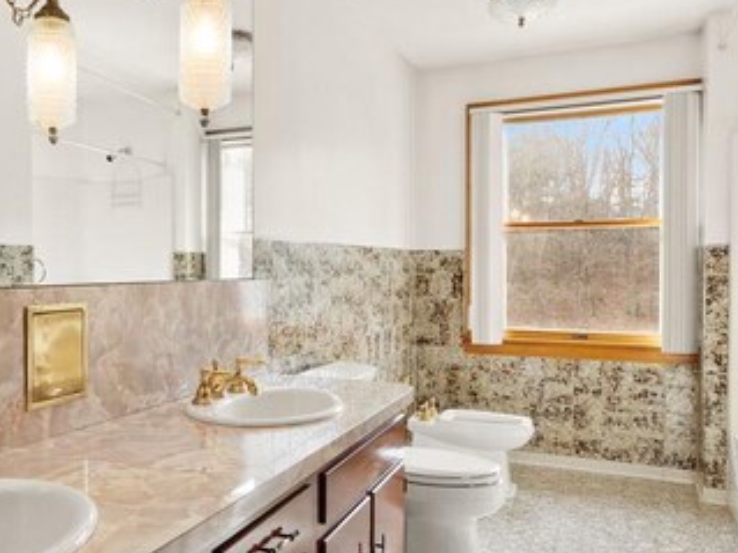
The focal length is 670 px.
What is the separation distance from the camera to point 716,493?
3.82 m

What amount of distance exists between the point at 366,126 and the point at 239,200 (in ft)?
4.94

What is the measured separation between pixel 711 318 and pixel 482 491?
202 centimetres

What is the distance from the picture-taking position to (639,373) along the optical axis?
420 centimetres

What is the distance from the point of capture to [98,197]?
63.3 inches

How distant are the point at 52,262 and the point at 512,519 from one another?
9.02 ft

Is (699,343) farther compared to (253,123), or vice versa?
(699,343)

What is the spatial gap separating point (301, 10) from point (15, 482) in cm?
237

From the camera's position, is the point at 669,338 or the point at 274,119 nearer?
the point at 274,119

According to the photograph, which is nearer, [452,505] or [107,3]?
[107,3]

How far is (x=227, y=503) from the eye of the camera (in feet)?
3.53

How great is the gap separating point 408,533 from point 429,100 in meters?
2.84

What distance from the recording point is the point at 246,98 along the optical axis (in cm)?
232

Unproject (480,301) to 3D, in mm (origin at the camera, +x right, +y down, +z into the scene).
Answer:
(656, 157, 4392)

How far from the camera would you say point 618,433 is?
166 inches

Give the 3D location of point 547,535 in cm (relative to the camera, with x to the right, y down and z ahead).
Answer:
(78, 119, 327)

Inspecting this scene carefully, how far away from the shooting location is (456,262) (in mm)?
4456

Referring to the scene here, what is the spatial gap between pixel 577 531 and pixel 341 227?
1791 mm

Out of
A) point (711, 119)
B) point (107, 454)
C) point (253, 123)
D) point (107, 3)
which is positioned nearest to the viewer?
point (107, 454)

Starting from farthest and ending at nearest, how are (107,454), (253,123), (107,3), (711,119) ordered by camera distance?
(711,119), (253,123), (107,3), (107,454)

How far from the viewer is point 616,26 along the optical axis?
12.8 feet

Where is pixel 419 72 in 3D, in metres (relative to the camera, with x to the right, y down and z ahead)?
(0.30, -1.33, 4.52)

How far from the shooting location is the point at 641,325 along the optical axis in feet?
14.0
